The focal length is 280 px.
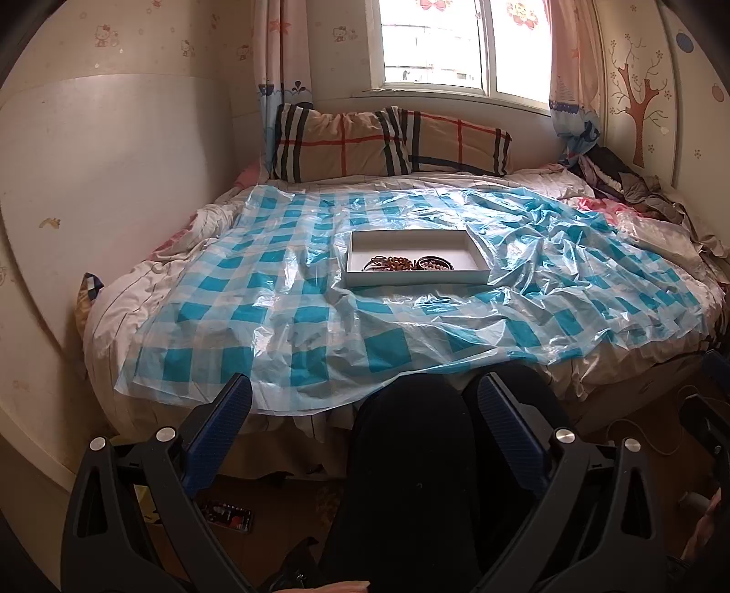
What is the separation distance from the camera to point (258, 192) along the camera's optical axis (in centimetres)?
97.1

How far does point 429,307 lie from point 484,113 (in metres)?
1.332

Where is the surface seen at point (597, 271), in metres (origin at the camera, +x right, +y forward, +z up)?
(0.580, 0.516, 0.064)

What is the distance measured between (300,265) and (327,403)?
0.359 meters

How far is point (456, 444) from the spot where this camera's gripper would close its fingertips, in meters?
0.196

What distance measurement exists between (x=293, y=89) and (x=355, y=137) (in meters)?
0.427

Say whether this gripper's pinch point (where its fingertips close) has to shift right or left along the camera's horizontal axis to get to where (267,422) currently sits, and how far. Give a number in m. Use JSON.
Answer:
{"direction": "left", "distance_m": 0.129}

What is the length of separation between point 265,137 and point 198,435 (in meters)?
1.356

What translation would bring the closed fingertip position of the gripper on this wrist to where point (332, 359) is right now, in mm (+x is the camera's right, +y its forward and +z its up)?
(-41, 246, -50)

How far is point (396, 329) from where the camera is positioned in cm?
39.3

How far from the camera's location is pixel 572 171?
1185mm

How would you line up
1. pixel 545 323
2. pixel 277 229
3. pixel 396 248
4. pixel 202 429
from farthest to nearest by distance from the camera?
pixel 277 229 → pixel 396 248 → pixel 545 323 → pixel 202 429

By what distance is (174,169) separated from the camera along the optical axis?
2.656 ft

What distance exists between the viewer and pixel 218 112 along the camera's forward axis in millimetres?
1060

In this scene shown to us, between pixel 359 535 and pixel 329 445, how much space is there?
0.278 m

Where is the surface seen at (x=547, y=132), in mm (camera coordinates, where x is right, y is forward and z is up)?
(1091, 1186, 971)

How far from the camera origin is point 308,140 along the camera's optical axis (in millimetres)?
1118

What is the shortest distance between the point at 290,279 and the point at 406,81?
1.468 metres

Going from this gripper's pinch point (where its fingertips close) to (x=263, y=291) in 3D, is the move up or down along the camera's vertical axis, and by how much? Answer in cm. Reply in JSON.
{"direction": "up", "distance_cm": 4.6}

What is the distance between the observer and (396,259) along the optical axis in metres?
0.603

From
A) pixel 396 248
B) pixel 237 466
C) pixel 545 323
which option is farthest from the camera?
pixel 396 248

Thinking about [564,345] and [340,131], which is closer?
[564,345]

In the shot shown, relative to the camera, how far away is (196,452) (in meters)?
0.064

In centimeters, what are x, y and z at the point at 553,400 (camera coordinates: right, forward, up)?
(23.8, 27.5, -13.0)

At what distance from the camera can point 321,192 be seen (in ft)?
3.630

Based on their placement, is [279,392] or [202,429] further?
[279,392]

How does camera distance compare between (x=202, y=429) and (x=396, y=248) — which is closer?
(x=202, y=429)
